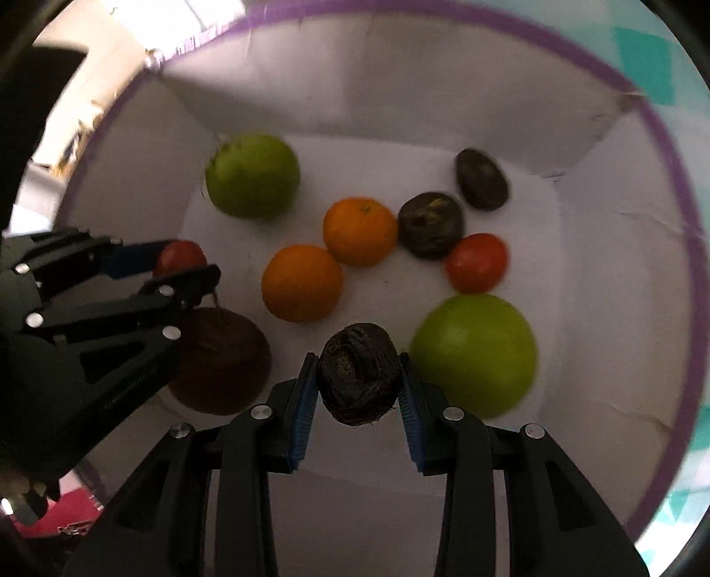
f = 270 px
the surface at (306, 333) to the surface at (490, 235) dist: 12cm.
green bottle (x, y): No green bottle visible.
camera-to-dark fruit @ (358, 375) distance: 10cm.
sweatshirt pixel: No sweatshirt in this image.
